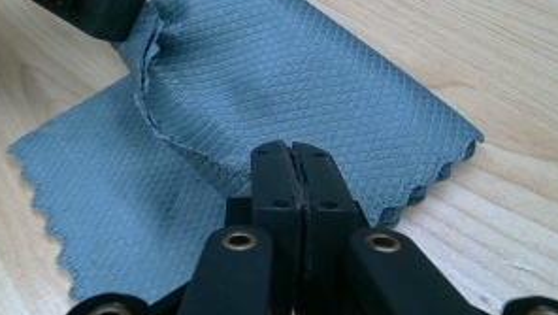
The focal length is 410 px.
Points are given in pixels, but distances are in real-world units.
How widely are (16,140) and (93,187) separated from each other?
0.159 ft

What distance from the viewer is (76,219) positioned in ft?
0.45

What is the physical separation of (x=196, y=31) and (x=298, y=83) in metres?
0.04

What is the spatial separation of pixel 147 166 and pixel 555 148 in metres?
0.15

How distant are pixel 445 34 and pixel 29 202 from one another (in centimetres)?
18.7

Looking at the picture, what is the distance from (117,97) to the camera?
0.17 m

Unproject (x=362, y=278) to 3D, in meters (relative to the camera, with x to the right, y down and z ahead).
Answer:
(0.013, 0.019, 0.066)

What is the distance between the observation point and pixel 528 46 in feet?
0.60

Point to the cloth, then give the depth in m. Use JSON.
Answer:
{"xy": [298, 61], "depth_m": 0.136}

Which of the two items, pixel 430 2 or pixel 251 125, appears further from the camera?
pixel 430 2

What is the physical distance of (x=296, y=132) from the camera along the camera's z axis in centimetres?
12.5

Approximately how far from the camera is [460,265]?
12.9 centimetres

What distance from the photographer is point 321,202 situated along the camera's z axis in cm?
7.5

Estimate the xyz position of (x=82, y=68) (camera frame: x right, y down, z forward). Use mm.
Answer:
(-93, -42, 187)

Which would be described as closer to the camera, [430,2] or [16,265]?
[16,265]

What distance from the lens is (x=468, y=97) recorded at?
0.548 feet

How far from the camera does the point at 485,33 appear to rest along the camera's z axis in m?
0.19
